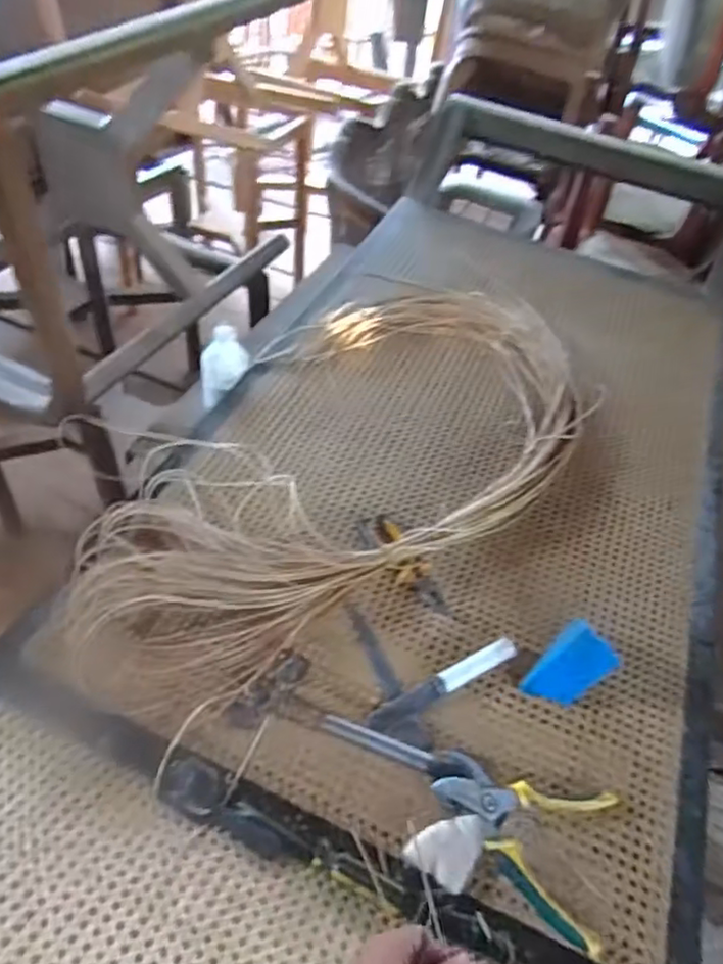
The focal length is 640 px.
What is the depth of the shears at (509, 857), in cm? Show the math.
Edges: (434, 757), (618, 805)
True size across the line of sight: about 18.0 cm
Size in pixels = sqrt((618 - 434)^2 + (805 - 757)^2) = 190 px
Depth = focal length * true size / size in pixels = 640 * 18.0 / 190 = 60.6 cm
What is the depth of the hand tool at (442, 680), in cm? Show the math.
Edges: (368, 727), (515, 646)
True size across the line of sight: about 18.5 cm
Size in pixels = sqrt((515 - 368)^2 + (727 - 646)^2) = 168 px
Depth = focal length * true size / size in pixels = 640 * 18.5 / 168 = 70.5 cm
